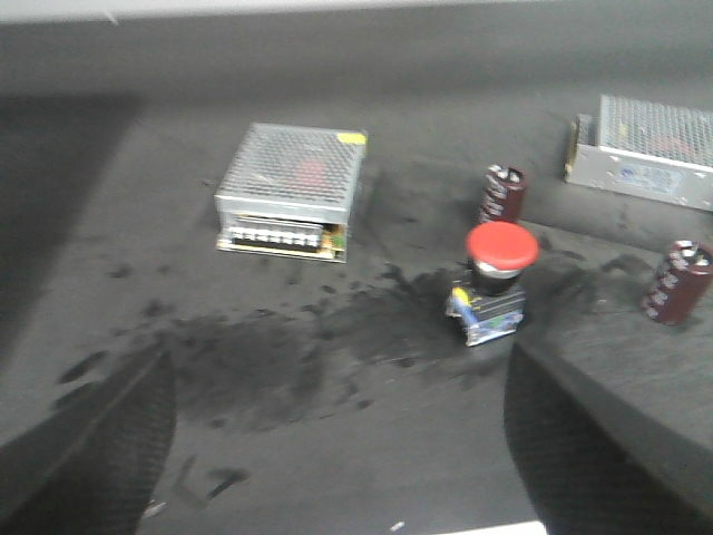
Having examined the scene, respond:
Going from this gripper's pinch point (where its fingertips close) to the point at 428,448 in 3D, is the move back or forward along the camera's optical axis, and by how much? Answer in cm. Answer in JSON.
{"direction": "forward", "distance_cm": 18.4}

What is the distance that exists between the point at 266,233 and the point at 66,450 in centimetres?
33.6

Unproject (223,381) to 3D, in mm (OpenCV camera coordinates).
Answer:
(-74, 84, 336)

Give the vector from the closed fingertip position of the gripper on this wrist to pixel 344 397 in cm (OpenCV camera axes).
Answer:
(0.0, 6.2, 20.8)

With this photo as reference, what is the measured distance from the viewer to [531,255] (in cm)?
31.5

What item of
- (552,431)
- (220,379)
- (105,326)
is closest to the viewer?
(552,431)

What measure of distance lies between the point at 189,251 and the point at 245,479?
0.188 metres

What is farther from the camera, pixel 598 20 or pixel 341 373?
pixel 598 20

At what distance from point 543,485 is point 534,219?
1.232 ft

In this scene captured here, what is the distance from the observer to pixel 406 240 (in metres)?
0.433

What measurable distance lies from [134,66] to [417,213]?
16.42 inches

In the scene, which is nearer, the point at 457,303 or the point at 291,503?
the point at 291,503

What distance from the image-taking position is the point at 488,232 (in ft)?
1.067

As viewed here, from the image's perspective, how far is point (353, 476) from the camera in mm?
293

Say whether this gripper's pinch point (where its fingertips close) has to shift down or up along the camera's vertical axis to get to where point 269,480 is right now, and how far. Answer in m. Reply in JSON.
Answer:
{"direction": "down", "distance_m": 0.095}

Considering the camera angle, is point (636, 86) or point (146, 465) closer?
point (146, 465)

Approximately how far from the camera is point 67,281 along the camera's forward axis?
15.71 inches

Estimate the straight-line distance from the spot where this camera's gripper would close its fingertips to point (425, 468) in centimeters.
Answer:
20.3

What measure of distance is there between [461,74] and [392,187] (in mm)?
243

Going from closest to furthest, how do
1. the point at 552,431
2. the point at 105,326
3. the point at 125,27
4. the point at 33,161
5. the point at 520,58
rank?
the point at 552,431 < the point at 105,326 < the point at 33,161 < the point at 520,58 < the point at 125,27

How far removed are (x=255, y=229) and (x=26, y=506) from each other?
1.155 feet

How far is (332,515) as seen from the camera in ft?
0.915

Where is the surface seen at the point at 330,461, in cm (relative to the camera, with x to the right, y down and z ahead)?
(-0.8, 11.8, 29.9)

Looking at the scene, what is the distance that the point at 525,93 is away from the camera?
0.613 m

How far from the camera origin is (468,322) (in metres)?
0.347

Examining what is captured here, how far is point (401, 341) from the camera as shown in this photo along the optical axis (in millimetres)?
359

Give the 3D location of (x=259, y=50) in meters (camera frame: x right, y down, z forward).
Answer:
(-0.108, -0.243, 0.696)
